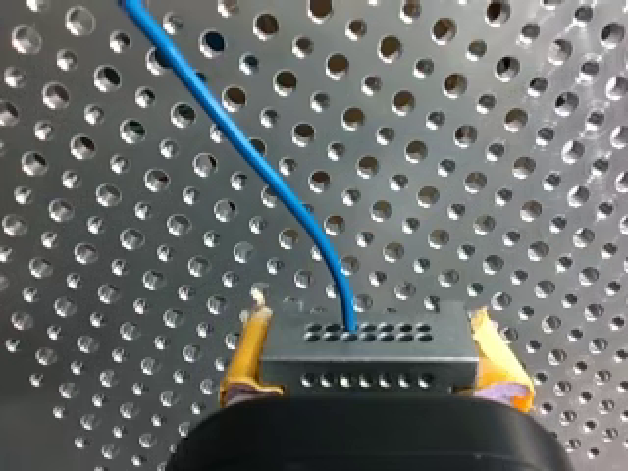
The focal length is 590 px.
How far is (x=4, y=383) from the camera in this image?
0.911 ft

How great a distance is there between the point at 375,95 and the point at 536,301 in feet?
0.396

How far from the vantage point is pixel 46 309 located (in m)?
0.261

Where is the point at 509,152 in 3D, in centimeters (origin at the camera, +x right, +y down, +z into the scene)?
(7.8, -3.3, 23.3)

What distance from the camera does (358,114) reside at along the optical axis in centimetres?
23.4

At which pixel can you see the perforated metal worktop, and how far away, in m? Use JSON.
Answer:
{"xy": [574, 197], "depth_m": 0.248}

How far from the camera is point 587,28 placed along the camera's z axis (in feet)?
0.702

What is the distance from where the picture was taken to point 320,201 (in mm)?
242

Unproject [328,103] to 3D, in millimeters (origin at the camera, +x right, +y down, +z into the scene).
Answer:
(6, -50, 227)

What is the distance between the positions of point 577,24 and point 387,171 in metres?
0.088

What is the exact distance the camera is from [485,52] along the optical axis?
21.8 centimetres

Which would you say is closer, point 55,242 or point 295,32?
point 295,32

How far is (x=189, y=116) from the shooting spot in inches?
9.25

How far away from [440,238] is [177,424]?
155 millimetres

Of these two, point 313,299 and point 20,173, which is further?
point 313,299

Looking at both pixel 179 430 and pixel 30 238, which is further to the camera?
pixel 179 430

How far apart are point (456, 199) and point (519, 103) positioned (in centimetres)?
4.5

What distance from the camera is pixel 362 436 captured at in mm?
79

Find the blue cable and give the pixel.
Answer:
(232, 134)
